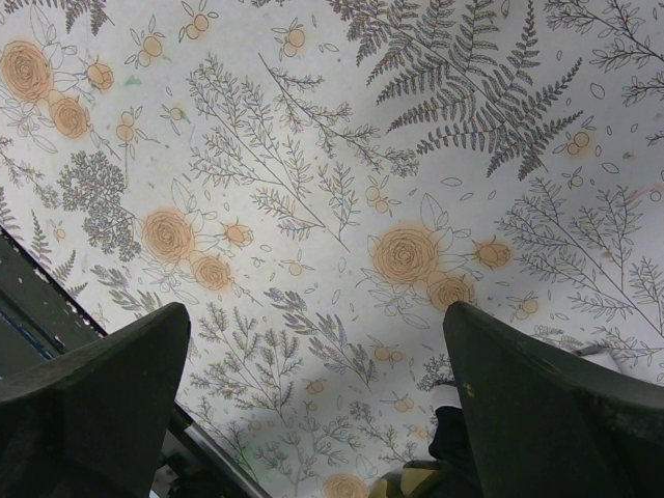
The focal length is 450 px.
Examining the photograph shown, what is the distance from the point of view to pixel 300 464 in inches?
14.92

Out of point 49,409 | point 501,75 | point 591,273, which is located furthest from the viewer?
point 591,273

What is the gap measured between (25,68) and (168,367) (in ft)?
0.944

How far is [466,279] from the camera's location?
0.994ft

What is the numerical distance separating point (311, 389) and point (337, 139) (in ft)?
0.633

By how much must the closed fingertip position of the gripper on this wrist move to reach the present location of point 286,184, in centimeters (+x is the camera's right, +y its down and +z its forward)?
(-2.5, -6.3, 15.1)

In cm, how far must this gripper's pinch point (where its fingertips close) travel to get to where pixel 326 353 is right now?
19.9

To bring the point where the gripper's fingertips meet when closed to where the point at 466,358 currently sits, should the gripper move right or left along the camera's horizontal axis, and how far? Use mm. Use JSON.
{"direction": "right", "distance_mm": 44}

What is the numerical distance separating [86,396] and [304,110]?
0.233 metres

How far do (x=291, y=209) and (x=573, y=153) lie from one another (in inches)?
6.96

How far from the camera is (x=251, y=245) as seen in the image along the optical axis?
0.319m

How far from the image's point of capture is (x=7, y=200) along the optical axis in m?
0.338

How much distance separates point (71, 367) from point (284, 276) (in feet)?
0.776

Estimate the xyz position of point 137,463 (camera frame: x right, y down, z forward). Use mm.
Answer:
(-47, 51, 105)

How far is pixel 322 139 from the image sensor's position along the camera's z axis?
0.942ft

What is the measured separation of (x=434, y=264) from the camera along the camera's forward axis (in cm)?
30.3

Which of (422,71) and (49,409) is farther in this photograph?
(422,71)

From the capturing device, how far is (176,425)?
1.264 ft

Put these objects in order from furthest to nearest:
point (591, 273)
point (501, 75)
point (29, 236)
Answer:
point (29, 236)
point (591, 273)
point (501, 75)

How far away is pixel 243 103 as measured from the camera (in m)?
0.287

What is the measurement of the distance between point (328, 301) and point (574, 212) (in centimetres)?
16.9

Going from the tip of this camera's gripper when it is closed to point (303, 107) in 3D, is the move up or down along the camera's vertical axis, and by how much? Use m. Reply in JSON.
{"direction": "up", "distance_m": 0.109}

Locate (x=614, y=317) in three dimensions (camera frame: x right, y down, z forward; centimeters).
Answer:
(18.5, 4.5, 29.7)

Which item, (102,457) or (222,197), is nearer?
(102,457)

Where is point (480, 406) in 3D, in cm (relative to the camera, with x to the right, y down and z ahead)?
(3.9, 4.1, 11.8)

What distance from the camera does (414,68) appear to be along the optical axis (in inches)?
10.46
